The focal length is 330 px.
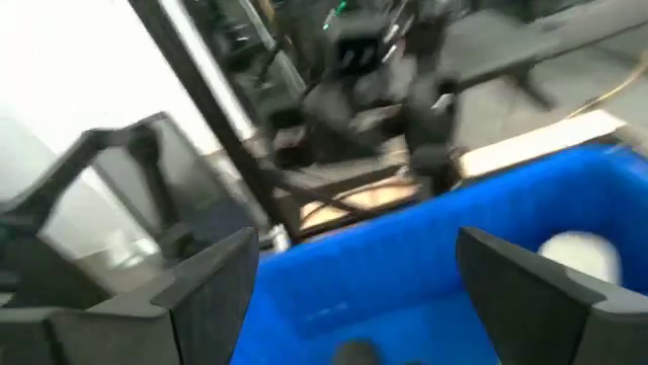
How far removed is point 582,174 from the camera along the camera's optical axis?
0.456 m

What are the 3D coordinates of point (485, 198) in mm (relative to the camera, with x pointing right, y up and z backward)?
(224, -22, -471)

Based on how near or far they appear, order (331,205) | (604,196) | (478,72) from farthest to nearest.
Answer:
(478,72)
(331,205)
(604,196)

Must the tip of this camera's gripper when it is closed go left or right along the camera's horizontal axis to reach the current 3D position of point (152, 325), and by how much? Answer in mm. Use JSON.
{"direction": "left", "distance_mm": 39}

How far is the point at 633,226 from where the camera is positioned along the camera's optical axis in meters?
0.402

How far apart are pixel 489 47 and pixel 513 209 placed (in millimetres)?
768

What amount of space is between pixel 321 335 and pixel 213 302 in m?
0.554

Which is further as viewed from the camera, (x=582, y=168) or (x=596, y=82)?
(x=596, y=82)

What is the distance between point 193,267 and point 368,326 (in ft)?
1.845

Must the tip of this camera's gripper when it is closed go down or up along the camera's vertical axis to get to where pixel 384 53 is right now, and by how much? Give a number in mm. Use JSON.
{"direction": "up", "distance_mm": 142}

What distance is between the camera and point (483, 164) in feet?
2.700

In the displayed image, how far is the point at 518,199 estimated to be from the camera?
1.583 feet

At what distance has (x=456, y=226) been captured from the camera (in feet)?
1.603

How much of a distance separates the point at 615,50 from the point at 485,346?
3.122 m

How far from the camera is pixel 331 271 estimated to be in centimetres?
50.4

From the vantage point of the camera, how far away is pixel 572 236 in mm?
472

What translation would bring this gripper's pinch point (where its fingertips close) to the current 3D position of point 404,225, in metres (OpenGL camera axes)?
(0.098, -0.044, -0.370)

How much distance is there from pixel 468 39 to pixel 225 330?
4.359 feet

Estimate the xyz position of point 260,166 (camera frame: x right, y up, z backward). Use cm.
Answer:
(-13.5, 3.1, -64.2)

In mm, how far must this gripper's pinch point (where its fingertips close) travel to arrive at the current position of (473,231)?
35

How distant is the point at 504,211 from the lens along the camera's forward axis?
19.28 inches

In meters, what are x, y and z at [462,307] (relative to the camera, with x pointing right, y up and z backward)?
(0.221, -0.209, -0.546)

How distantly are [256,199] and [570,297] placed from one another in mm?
643

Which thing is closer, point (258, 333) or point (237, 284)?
point (237, 284)

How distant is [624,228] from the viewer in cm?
41.8

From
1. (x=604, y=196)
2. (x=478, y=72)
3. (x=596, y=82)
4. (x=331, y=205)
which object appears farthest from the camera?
(x=596, y=82)

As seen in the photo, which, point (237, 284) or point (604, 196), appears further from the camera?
point (604, 196)
